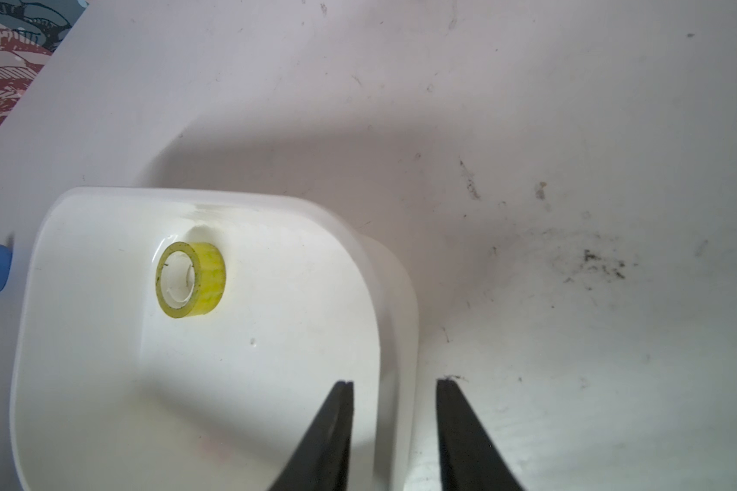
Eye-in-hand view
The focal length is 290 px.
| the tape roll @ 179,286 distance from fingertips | 19.0 cm. |
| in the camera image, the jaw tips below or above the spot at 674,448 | Above. |
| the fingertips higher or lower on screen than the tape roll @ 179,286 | Lower. |
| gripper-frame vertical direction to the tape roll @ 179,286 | Down. |
